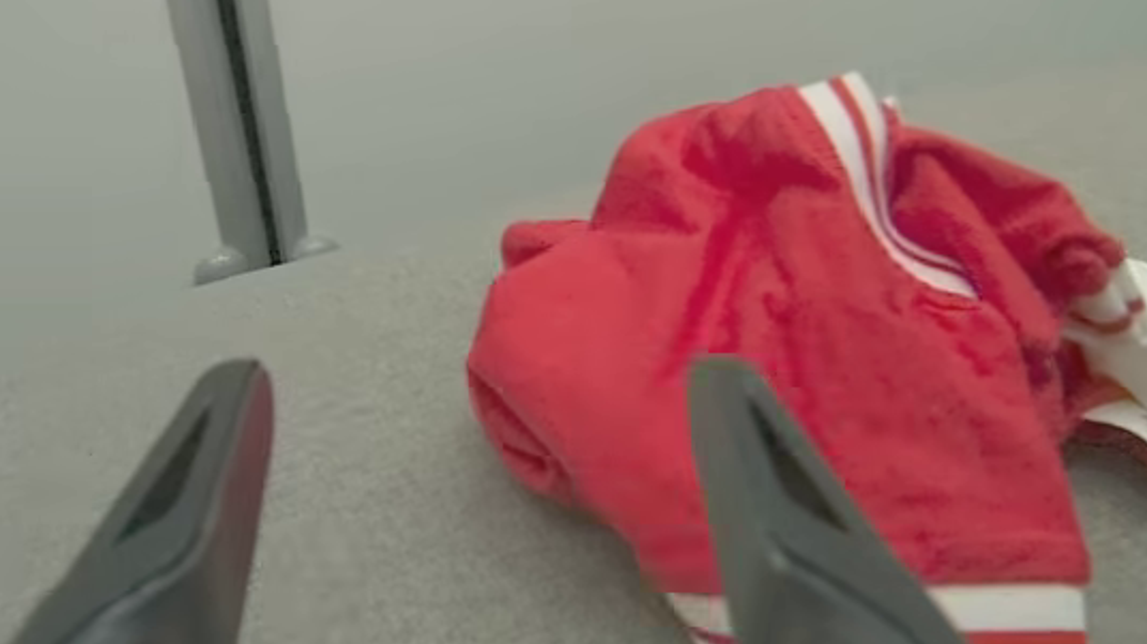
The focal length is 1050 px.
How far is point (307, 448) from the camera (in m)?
0.298
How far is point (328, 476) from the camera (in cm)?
28.6
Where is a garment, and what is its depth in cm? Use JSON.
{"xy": [820, 242], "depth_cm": 23.1}
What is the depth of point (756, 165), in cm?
25.9
